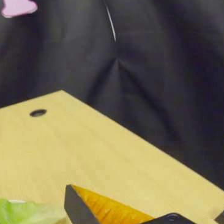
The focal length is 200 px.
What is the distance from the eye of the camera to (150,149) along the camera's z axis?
1.320ft

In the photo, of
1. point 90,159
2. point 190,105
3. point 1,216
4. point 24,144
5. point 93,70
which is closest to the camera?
point 1,216

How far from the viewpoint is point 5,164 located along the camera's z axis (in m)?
0.357

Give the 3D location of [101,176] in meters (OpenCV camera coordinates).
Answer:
(-0.010, 0.129, 0.337)

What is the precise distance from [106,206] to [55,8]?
3.116 ft

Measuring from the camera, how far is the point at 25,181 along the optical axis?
0.317 metres

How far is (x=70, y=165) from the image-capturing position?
0.366m

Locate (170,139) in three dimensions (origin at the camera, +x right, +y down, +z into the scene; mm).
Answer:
(289, 142, 896)

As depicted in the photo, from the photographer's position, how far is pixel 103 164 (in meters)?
0.368

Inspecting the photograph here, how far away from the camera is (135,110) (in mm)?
1016

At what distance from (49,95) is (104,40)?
1.426ft

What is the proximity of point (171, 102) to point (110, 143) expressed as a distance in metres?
0.492

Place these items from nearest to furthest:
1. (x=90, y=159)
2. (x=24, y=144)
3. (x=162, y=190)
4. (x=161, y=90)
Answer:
(x=162, y=190), (x=90, y=159), (x=24, y=144), (x=161, y=90)

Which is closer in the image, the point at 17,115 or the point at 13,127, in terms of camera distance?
the point at 13,127

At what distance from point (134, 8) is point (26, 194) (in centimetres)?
83.9

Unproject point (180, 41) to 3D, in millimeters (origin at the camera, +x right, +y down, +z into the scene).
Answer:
(293, -281, 674)

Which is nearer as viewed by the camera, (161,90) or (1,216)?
(1,216)

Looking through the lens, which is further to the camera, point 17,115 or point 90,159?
point 17,115

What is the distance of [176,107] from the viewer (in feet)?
2.679

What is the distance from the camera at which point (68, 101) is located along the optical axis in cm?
65.8

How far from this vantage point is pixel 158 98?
2.864 ft

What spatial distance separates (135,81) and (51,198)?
2.497 feet

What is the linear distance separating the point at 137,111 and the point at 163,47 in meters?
0.396
